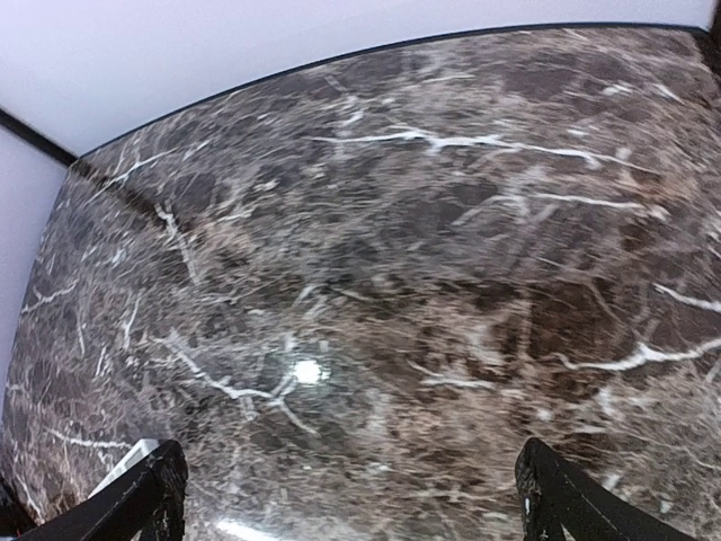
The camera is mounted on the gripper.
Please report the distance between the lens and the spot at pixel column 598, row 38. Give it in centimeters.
Looks like 27.7 centimeters.

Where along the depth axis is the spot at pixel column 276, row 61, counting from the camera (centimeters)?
I'd estimate 44.6 centimeters.

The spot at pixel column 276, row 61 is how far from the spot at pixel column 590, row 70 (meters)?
I get 0.371 meters.

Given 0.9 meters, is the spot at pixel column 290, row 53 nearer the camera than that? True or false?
true

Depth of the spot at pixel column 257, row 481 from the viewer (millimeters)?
The depth is 275 millimeters.

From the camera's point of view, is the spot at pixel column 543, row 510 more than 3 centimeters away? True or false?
true

